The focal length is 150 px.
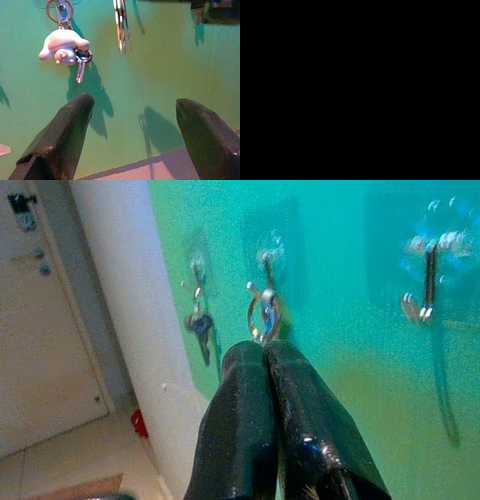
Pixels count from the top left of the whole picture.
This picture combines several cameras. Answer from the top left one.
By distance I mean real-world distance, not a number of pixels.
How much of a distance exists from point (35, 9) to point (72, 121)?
5.82 inches

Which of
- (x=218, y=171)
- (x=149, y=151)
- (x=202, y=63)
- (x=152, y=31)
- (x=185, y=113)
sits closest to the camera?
(x=218, y=171)

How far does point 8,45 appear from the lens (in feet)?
0.55

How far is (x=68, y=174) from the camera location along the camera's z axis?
69 millimetres

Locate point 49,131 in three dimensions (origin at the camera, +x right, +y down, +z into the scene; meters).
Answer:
(-0.030, 0.018, 0.064)

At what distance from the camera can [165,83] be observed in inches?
9.22

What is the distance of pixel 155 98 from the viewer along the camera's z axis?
0.789 ft

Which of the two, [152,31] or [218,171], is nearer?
[218,171]

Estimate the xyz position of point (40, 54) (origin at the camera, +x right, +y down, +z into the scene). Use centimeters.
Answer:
(-7.1, -3.1, 13.4)

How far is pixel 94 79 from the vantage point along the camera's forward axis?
0.668 ft

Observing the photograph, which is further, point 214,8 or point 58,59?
point 58,59

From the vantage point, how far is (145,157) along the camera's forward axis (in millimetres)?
298

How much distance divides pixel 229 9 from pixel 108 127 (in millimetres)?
203

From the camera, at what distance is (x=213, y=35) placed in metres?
0.22

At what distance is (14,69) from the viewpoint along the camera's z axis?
17.6 centimetres

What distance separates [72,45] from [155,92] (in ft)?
0.47

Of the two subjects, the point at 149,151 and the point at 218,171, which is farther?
the point at 149,151

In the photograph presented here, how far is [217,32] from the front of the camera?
8.66 inches

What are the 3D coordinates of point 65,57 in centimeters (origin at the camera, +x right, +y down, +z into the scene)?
(-5.0, -2.8, 13.5)

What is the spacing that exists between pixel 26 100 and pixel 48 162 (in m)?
0.17

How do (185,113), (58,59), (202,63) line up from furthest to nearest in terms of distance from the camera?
(202,63)
(58,59)
(185,113)

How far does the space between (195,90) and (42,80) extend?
0.23 m

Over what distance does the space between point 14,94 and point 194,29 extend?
24.9 cm
